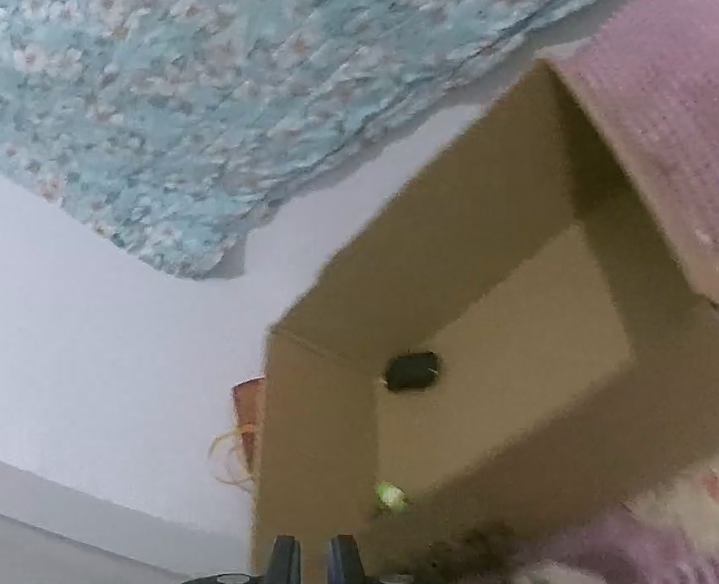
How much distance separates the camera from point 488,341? About 44.4 cm.
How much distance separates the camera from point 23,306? About 99.0 cm.
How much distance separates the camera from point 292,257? About 131.7 cm.
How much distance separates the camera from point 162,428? About 102.9 cm.
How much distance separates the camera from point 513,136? About 37.9 cm.
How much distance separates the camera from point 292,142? About 108.8 cm.
